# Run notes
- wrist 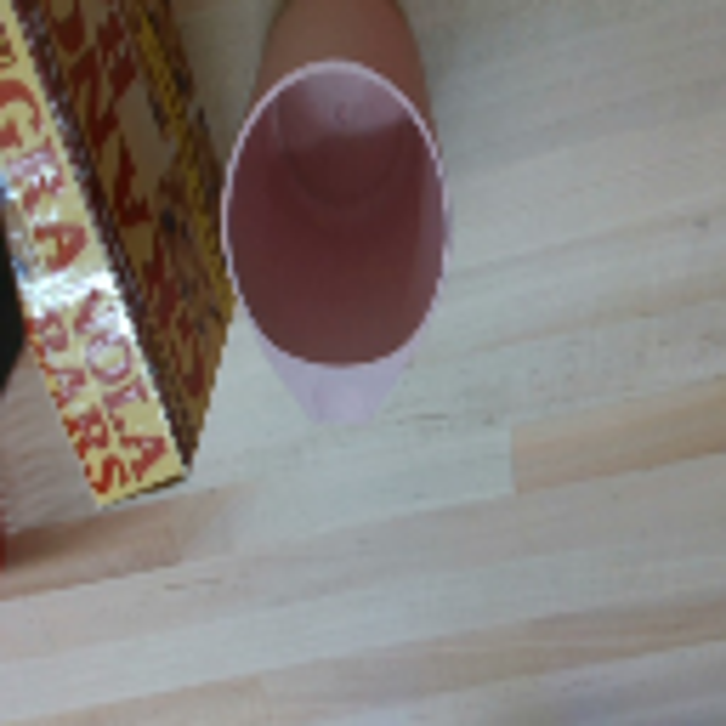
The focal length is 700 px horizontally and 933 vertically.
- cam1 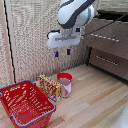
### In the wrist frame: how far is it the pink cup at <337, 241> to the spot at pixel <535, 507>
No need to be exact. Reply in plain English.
It comes to 17 centimetres.

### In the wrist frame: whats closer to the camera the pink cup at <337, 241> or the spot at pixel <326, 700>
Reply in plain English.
The pink cup at <337, 241> is the nearer one.

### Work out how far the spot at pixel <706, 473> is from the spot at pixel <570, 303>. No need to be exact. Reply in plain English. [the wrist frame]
11 centimetres or so.

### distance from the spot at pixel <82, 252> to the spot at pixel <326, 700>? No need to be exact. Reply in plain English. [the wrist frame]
Around 31 centimetres.

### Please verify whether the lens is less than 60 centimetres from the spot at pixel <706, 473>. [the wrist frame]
Yes

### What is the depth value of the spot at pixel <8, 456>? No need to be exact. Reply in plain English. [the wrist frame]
Roughly 37 centimetres from the viewpoint.

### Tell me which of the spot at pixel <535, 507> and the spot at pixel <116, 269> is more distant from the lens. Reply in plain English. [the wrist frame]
That would be the spot at pixel <535, 507>.

